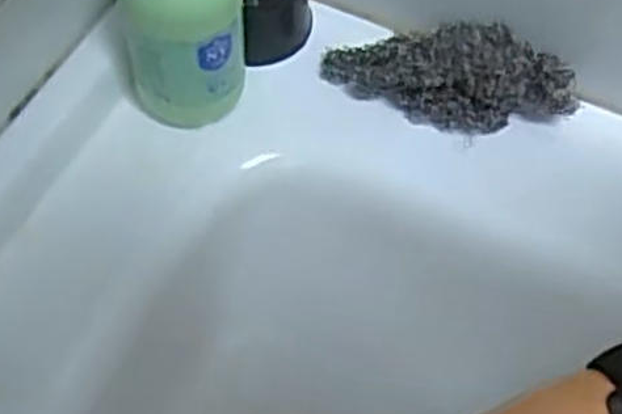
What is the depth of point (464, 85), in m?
0.551
